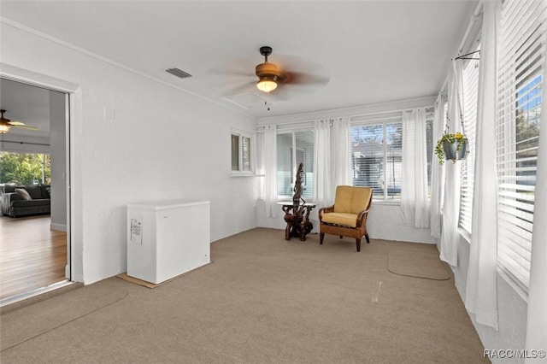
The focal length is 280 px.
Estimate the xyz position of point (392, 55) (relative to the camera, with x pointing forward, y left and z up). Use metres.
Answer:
(3.12, -1.35, 1.43)

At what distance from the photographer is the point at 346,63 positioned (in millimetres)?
3316

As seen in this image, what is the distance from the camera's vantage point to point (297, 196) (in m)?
5.06

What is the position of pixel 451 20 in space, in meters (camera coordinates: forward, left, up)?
(2.40, -1.55, 1.41)

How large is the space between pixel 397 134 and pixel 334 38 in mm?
2913

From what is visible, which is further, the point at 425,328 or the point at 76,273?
the point at 76,273

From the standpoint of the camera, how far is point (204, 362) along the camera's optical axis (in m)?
1.73

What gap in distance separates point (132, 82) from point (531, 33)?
12.4 ft

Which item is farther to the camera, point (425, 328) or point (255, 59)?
point (255, 59)

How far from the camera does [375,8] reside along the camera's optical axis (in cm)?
224

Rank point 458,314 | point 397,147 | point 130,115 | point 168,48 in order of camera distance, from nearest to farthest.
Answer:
point 458,314 < point 168,48 < point 130,115 < point 397,147

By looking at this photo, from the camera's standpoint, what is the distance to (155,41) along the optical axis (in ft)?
9.13

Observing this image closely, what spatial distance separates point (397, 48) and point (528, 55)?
1665 mm

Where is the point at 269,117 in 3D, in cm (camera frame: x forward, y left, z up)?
(610, 9, 143)

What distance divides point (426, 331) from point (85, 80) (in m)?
4.00

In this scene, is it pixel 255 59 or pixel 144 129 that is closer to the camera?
pixel 255 59

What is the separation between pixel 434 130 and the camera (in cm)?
418

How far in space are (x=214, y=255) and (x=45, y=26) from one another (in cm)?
318

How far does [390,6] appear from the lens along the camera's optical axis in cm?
222

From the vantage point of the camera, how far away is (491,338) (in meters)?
1.72

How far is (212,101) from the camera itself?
16.0 ft

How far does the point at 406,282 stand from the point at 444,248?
1.84ft

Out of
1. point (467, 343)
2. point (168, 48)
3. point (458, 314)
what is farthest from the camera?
point (168, 48)
